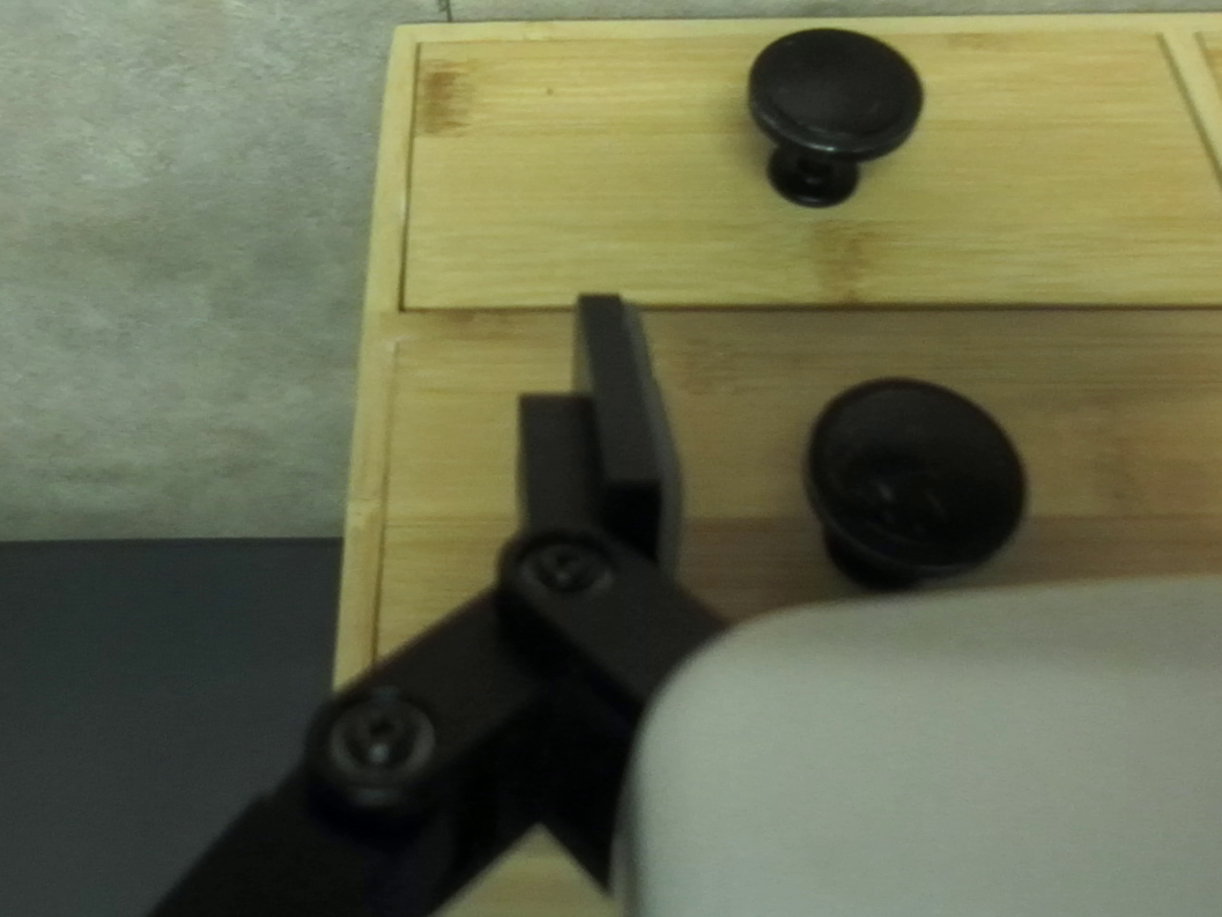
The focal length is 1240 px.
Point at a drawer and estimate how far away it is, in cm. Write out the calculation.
Pixel: (587, 153)
Edge pixels: (406, 166), (1212, 163)
Span in the image = √((1212 − 406)² + (166 − 163)²) = 806 px
True span ≈ 15.6 cm
Depth = focal length × true span / span in the image = 1240 × 15.6 / 806 = 24.0 cm
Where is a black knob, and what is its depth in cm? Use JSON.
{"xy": [835, 91], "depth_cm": 22.3}
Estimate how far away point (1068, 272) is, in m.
0.22
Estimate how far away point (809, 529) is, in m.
0.20
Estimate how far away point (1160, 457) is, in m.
0.20
